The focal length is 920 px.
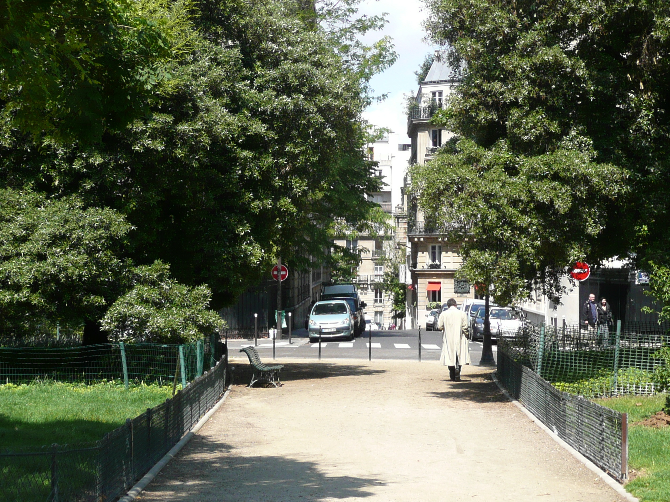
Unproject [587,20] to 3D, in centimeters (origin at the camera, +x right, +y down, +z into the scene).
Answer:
(516, -473, 1846)

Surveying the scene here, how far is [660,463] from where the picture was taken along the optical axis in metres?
10.8

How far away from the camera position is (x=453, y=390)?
68.4 ft

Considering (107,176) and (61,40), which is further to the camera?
(107,176)

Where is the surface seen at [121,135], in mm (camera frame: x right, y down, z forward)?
(-4491, -2430, 19345)

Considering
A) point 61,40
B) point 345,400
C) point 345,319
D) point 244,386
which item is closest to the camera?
point 61,40

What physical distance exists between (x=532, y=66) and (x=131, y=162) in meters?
8.69

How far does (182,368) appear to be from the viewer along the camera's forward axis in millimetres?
17311

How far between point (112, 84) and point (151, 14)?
6845 mm

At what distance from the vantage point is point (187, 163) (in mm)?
19827

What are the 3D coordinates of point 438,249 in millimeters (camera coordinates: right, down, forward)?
(7333, -104, 65041)

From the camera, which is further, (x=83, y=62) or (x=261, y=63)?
(x=261, y=63)

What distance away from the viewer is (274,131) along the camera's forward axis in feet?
71.7

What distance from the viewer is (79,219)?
18.8 metres

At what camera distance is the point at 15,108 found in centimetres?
1204

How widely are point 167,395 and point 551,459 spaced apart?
8.26 meters

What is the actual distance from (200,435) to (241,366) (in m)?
12.1

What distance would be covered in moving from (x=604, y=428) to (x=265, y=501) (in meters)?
4.22

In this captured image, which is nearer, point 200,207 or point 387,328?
point 200,207

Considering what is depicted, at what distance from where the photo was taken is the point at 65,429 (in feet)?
44.3

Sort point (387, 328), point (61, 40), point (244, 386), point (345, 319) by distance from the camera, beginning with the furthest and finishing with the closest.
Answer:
point (387, 328), point (345, 319), point (244, 386), point (61, 40)

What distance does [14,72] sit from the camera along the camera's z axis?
931cm

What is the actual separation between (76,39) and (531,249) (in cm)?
1063
